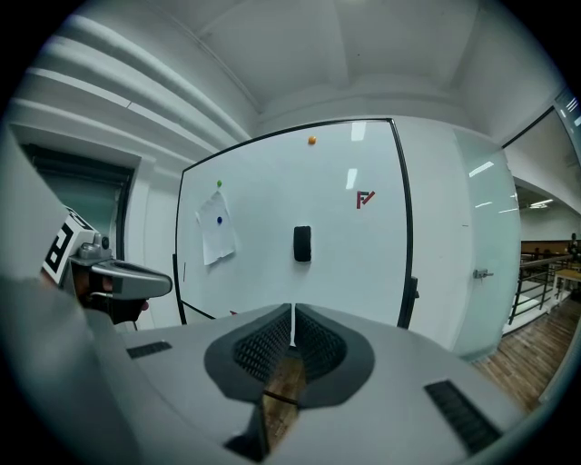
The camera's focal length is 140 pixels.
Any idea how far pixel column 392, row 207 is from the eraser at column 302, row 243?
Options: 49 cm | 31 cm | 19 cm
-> 31 cm
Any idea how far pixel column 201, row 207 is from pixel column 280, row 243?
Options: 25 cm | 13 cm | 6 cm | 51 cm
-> 51 cm
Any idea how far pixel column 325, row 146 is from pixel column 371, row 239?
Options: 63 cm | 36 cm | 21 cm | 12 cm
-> 36 cm
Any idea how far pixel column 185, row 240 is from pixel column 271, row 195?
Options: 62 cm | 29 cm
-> 62 cm
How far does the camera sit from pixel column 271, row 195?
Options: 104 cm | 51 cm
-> 51 cm
